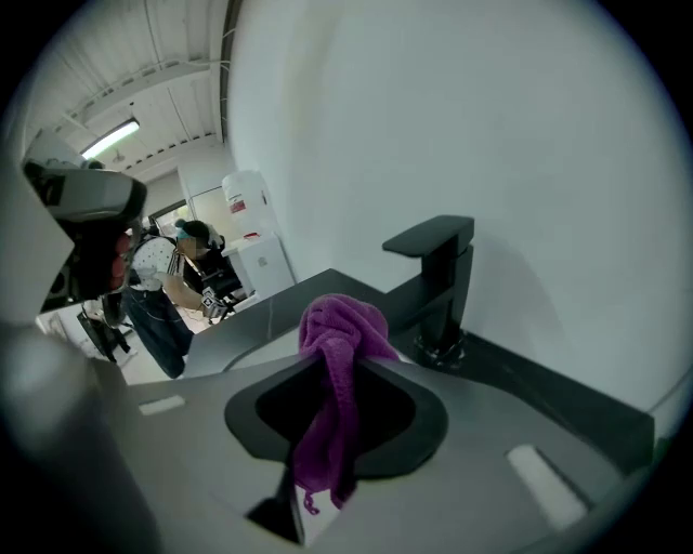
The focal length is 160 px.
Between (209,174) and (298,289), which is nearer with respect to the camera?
(298,289)

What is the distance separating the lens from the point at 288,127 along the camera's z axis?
399 millimetres

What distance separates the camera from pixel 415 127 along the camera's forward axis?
0.523ft

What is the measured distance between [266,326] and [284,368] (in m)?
0.331

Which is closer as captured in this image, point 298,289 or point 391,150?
point 391,150

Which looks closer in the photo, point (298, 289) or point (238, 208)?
point (298, 289)

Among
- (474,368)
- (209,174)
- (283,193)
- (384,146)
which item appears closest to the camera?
(474,368)

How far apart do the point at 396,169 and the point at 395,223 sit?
0.288 ft

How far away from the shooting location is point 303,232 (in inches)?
25.70

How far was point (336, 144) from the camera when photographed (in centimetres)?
28.6

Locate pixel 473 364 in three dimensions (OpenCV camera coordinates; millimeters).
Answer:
(181, 129, 182)

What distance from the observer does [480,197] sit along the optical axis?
14.4cm

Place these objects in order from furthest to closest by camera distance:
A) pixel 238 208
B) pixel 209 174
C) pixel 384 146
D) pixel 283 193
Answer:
pixel 209 174 > pixel 238 208 > pixel 283 193 > pixel 384 146

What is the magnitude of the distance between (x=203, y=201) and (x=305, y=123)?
343.4 centimetres

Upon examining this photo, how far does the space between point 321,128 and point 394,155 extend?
219 millimetres

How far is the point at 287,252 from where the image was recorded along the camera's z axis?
1.060m

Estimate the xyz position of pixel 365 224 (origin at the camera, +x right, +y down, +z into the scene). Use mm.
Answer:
(39, -104, 333)

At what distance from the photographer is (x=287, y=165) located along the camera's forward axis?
1.707 feet

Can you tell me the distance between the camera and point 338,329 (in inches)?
3.84

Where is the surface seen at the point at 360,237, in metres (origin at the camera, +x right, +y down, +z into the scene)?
(0.031, -0.084, 0.368)

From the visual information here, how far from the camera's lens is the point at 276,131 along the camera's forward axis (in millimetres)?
475

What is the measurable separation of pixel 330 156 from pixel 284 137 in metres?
0.309

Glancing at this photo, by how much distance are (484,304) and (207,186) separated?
3.977m
